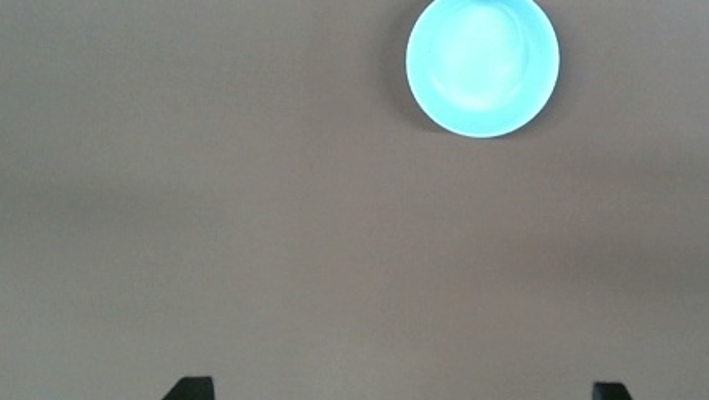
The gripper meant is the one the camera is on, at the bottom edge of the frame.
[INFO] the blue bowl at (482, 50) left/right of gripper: right
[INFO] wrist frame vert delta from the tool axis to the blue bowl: up by 108 millimetres
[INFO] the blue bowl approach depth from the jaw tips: 385 millimetres
